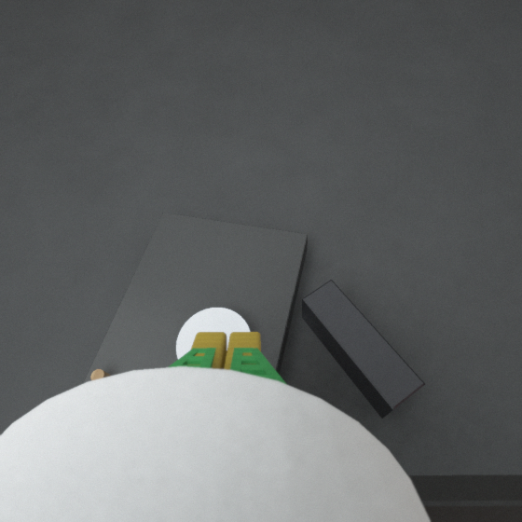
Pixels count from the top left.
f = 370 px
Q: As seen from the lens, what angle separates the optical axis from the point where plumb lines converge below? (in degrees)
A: 31°
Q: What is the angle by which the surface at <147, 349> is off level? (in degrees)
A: 0°
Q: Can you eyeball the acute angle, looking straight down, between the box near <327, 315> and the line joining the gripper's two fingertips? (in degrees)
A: 57°
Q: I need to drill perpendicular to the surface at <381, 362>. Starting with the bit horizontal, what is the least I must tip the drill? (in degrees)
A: 90°
